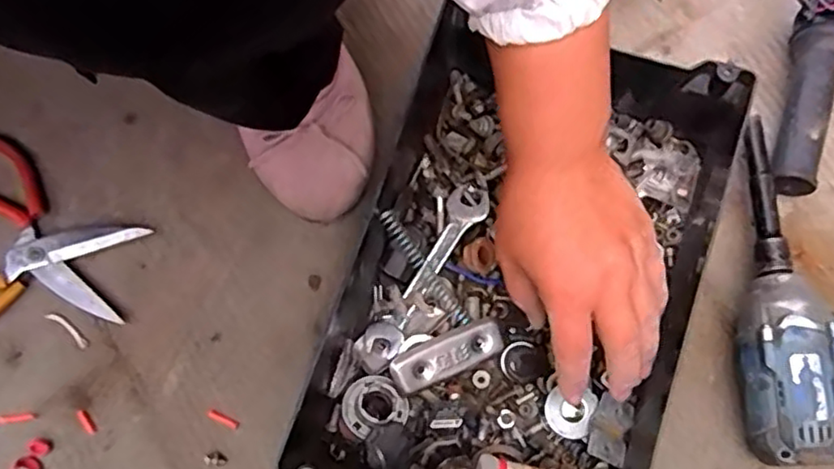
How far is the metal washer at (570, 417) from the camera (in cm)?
44.8
